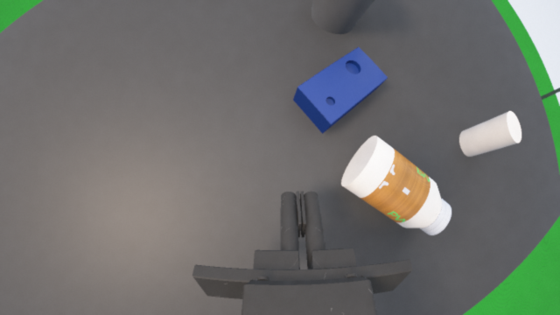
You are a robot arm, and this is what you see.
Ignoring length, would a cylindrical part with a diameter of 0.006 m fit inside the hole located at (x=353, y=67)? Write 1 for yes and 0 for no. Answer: 1
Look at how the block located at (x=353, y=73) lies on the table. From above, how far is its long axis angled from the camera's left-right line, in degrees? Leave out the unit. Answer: 40
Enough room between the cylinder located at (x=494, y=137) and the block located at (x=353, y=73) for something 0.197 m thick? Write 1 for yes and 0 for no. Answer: 0
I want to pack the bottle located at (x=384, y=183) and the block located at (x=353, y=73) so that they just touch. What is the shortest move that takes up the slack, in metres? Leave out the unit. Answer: 0.026
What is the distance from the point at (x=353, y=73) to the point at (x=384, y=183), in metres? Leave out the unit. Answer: 0.093
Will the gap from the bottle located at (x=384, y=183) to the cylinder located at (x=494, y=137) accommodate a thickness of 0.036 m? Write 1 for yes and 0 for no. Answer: 1
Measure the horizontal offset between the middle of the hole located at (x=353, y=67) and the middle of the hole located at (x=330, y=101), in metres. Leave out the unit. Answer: 0.039
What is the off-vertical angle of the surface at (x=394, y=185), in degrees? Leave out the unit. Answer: 68
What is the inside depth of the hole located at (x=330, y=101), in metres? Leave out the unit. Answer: 0.003
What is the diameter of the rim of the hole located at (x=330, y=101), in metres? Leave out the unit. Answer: 0.007
